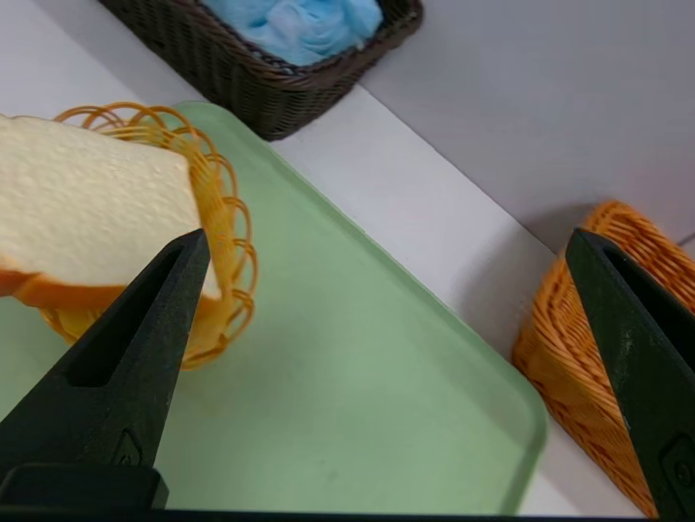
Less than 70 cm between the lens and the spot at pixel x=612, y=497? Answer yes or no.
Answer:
yes
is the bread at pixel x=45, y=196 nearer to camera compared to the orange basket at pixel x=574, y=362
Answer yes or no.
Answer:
yes
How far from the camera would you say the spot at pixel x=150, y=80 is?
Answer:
about 39.4 cm
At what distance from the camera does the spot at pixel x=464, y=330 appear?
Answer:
about 36.6 cm
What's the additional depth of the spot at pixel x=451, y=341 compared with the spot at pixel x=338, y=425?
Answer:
about 6.7 cm
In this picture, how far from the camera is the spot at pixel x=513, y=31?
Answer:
about 38.5 cm
